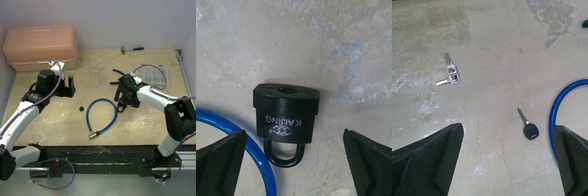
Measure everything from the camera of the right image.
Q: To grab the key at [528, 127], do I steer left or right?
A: Right.
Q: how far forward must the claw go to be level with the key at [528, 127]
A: 0.098 metres.
